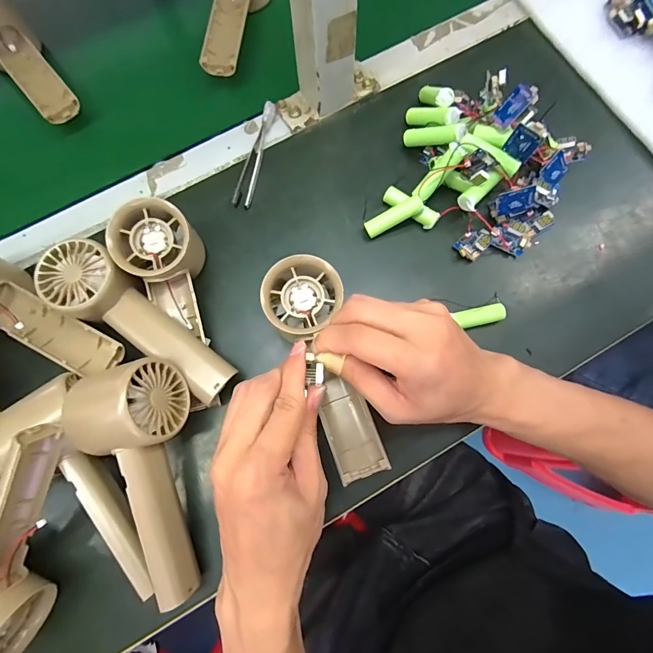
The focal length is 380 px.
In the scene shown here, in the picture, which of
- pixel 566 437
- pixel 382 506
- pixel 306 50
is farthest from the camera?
pixel 382 506

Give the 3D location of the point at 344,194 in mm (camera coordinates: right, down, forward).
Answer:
(16, -117, 333)

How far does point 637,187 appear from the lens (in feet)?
1.10

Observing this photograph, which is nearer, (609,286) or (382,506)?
(609,286)

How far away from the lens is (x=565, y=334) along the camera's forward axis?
31.9 cm

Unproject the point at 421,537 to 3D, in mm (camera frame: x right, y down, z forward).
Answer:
(107, 238, 428)

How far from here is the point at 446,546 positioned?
16.70 inches

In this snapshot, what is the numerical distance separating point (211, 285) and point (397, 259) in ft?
0.53

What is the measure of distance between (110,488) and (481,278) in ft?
1.08

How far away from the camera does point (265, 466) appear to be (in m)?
0.19

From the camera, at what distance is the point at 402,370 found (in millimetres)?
204

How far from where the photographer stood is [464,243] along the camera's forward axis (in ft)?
1.04

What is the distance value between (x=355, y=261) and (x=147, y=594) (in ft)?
0.92

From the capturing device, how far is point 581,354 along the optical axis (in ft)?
1.04

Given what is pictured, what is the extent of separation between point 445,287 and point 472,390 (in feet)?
0.43

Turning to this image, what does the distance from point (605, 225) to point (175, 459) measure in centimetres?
40.5

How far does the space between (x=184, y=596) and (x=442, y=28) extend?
21.22 inches

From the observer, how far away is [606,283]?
1.023 ft

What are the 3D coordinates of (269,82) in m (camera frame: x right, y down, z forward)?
(-0.062, -0.261, 0.402)

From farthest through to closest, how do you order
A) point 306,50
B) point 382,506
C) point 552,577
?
1. point 382,506
2. point 552,577
3. point 306,50

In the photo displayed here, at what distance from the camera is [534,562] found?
0.36 meters

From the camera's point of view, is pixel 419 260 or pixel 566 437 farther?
pixel 419 260

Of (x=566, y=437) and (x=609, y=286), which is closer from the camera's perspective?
(x=566, y=437)
